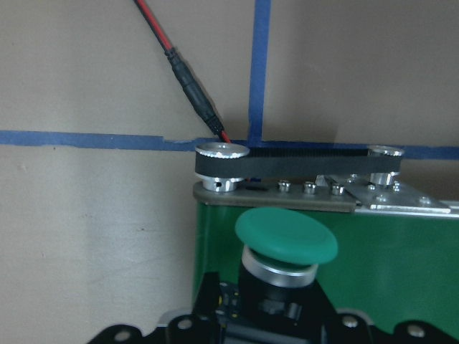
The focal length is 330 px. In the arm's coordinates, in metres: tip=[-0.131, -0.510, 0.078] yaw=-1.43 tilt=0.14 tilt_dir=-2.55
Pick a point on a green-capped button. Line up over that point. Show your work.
Green-capped button: pixel (285, 236)
Going straight down, the gripper lands at: (241, 222)
Offset right in the picture ≈ 0.009 m
Offset up in the picture ≈ 0.037 m (as if seen from straight overhead; perspective puts the point's pixel below the landing spot)
Picture right, in the arm's axes = (cos(yaw), sin(yaw)) = (cos(-1.43), sin(-1.43)) = (0.140, -0.990)
Picture up, in the arm's axes = (-sin(yaw), cos(yaw)) = (0.990, 0.140)
Move = offset right · picture right + offset up · picture up = 0.009 · (0.140, -0.990) + 0.037 · (0.990, 0.140) = (0.038, -0.004) m
Target = tip + move = (-0.131, -0.510) + (0.038, -0.004) = (-0.093, -0.514) m
Distance to move = √(0.038² + (-0.004)²) = 0.038 m
Already lined up (within 0.02 m)? 0.038 ≥ 0.02, so no
